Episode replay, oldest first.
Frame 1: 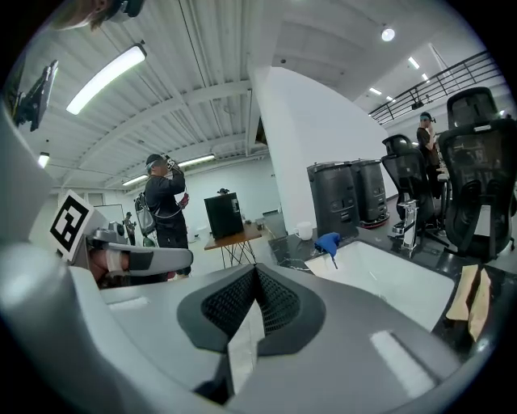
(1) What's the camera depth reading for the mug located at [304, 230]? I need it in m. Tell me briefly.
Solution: Looks like 0.6 m.
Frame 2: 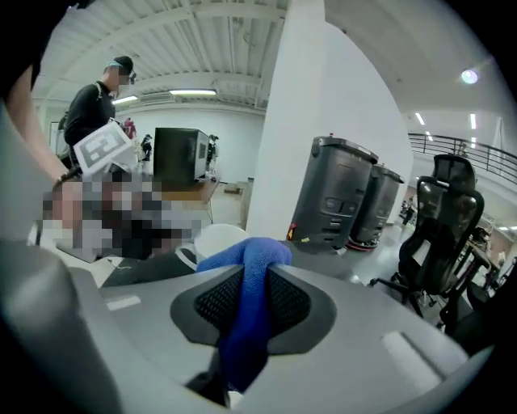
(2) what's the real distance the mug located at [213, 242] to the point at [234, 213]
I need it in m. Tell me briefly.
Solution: I'd say 2.3 m.
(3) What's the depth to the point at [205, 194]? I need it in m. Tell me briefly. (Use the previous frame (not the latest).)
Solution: Looks like 4.3 m.
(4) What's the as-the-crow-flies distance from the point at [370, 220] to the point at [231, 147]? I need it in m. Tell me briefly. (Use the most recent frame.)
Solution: Straight line: 4.0 m.
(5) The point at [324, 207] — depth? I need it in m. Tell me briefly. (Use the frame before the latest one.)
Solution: That's 1.3 m.
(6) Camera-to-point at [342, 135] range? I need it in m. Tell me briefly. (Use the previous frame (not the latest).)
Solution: Estimated at 2.0 m.
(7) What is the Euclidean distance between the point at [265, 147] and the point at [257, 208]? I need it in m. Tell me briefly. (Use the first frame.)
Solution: I'd say 2.2 m.
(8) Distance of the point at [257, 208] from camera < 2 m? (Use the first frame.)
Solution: No.
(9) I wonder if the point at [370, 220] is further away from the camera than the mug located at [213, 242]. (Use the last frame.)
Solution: Yes.
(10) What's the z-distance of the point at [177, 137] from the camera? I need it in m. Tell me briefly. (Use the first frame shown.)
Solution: Depth: 2.4 m.
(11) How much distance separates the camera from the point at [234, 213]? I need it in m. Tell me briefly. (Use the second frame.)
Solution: It's 2.4 m away.
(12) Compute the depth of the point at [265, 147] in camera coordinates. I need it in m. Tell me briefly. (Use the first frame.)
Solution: Its depth is about 3.9 m.
